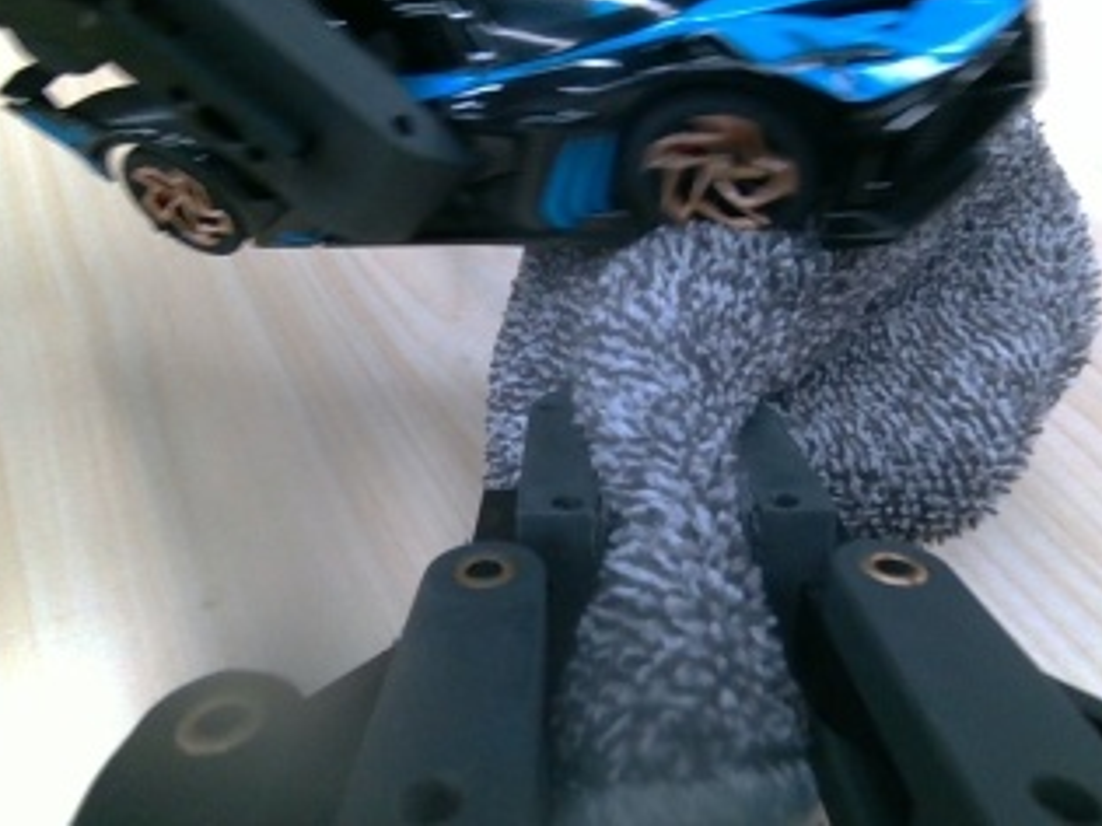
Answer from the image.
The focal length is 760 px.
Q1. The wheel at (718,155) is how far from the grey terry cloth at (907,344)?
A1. 38mm

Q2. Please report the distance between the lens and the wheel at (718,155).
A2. 93mm

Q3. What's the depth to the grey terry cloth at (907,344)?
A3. 104mm

